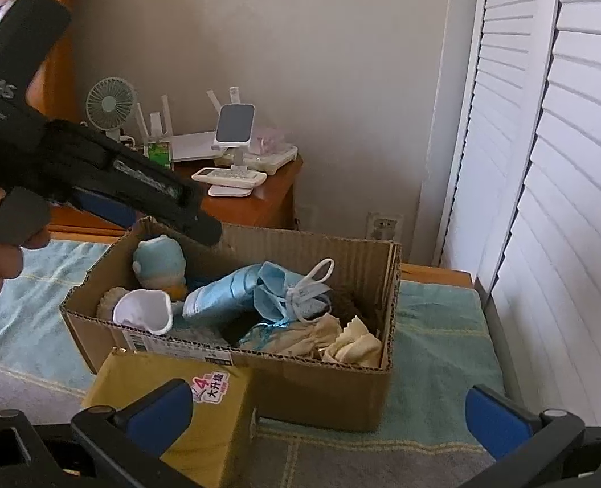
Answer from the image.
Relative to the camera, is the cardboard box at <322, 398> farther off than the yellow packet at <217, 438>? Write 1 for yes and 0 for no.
1

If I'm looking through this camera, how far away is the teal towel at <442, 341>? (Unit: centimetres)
about 33.1 centimetres

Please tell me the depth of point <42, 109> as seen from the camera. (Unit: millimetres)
about 745 millimetres

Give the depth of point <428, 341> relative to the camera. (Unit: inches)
about 13.0 inches

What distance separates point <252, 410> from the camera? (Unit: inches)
about 9.1 inches

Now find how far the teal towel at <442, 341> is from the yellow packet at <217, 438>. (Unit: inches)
about 8.4 inches

